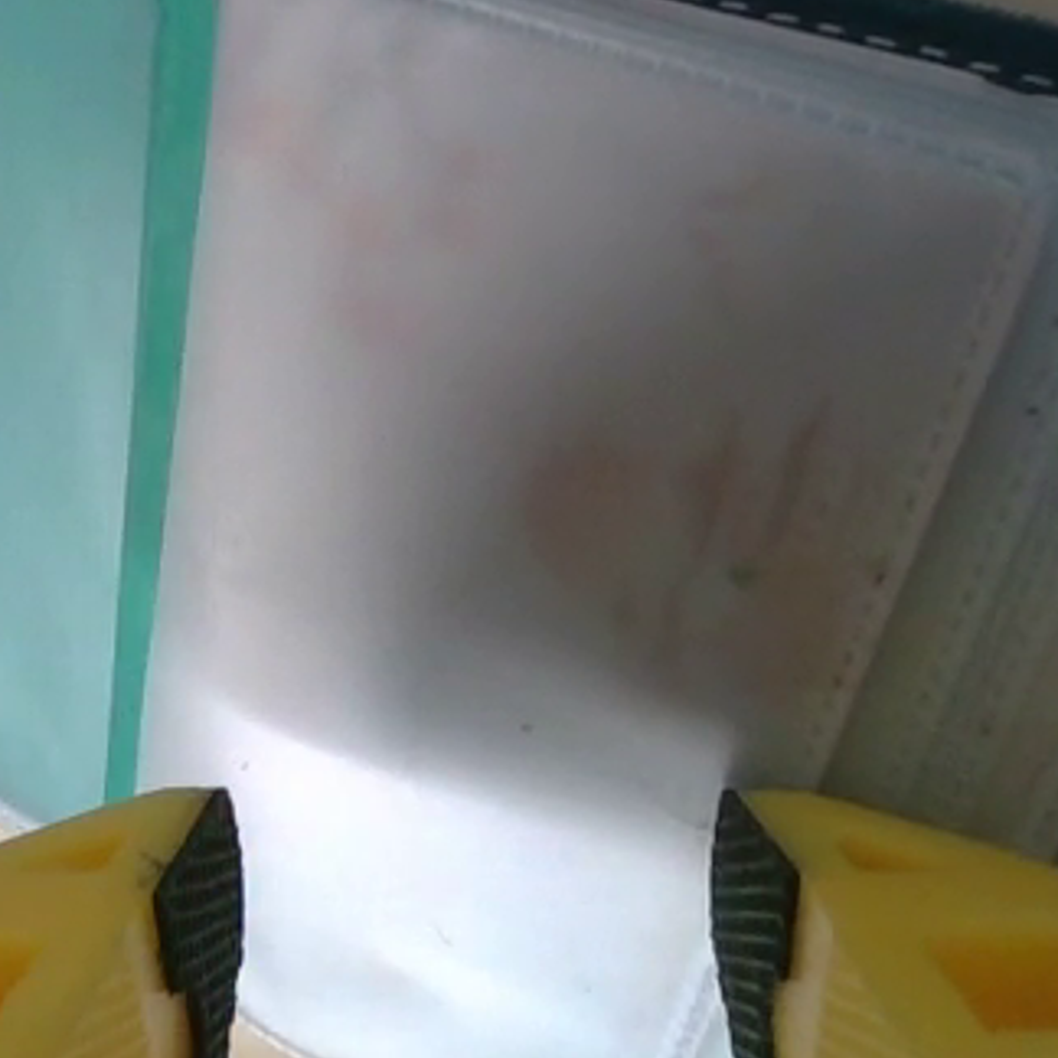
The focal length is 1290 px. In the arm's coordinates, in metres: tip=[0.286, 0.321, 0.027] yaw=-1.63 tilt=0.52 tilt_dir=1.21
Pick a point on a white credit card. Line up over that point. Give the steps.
White credit card: at (475, 991)
Going straight down, the gripper lands at: (536, 786)
Offset right in the image ~ -0.007 m
Offset up in the image ~ -0.023 m
Image right, in the arm's axes = (cos(yaw), sin(yaw)) = (cos(-1.63), sin(-1.63)) = (-0.059, -0.998)
Image up, in the arm's axes = (-sin(yaw), cos(yaw)) = (0.998, -0.059)
Move = offset right * image right + offset up * image up = -0.007 * (-0.059, -0.998) + (-0.023) * (0.998, -0.059) = (-0.023, 0.008) m
Target = tip + move = (0.286, 0.321) + (-0.023, 0.008) = (0.263, 0.329) m
Length of the move = sqrt((-0.023)**2 + 0.008**2) = 0.024 m
Lined up before moving (within 0.02 m)? 0.024 >= 0.02, so no
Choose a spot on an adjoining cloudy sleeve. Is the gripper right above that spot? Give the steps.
Adjoining cloudy sleeve: at (573, 390)
Going straight down, the gripper lands at: (536, 786)
Offset right in the image ~ 0.002 m
Offset up in the image ~ 0.033 m
Image right, in the arm's axes = (cos(yaw), sin(yaw)) = (cos(-1.63), sin(-1.63)) = (-0.059, -0.998)
Image up, in the arm's axes = (-sin(yaw), cos(yaw)) = (0.998, -0.059)
Move = offset right * image right + offset up * image up = 0.002 * (-0.059, -0.998) + 0.033 * (0.998, -0.059) = (0.033, -0.004) m
Target = tip + move = (0.286, 0.321) + (0.033, -0.004) = (0.319, 0.317) m
Length of the move = sqrt(0.033**2 + (-0.004)**2) = 0.033 m
Lined up (within 0.02 m)? 0.033 >= 0.02, so no
